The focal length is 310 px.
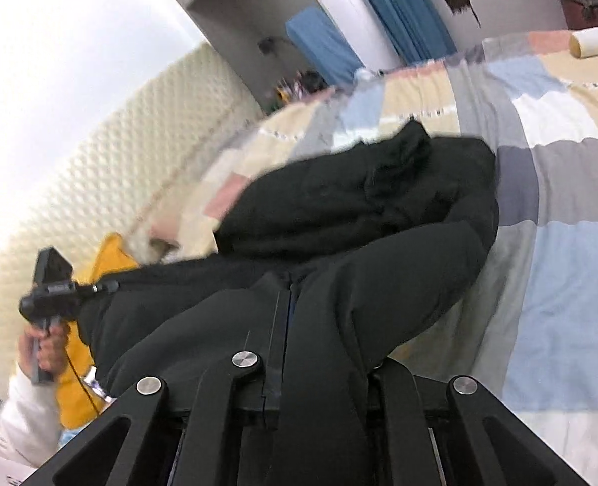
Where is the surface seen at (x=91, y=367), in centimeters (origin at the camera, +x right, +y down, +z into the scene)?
(-60.6, 37.8, 70.4)

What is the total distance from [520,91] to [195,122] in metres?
1.178

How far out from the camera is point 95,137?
35.81 inches

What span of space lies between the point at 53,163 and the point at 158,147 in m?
0.446

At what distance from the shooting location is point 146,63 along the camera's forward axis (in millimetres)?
1114

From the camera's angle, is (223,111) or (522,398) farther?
(223,111)

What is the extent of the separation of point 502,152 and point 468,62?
0.454m

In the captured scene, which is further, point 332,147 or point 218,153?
point 218,153

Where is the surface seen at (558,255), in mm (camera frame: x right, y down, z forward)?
(331, 24, 293)

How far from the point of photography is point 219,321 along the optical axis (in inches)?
6.12

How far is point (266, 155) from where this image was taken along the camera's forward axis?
100.7cm

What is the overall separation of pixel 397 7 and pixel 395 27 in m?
0.164

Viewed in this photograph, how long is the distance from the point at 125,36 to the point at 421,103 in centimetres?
128.9

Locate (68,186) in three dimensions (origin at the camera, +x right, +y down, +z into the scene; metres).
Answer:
(-0.807, -0.178, 0.845)

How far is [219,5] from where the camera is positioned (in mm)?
1244

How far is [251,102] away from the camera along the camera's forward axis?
140.2 cm

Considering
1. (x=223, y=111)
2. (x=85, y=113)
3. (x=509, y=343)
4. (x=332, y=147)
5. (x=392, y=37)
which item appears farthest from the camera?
(x=392, y=37)

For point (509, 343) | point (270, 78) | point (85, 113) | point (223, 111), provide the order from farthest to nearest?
point (270, 78) > point (223, 111) > point (85, 113) > point (509, 343)

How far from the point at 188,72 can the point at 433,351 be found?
1364mm

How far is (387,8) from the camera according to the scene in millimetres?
1620

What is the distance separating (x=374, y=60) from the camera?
5.194ft

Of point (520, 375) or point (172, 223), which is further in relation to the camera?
point (172, 223)

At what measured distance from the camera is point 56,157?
2.884 ft
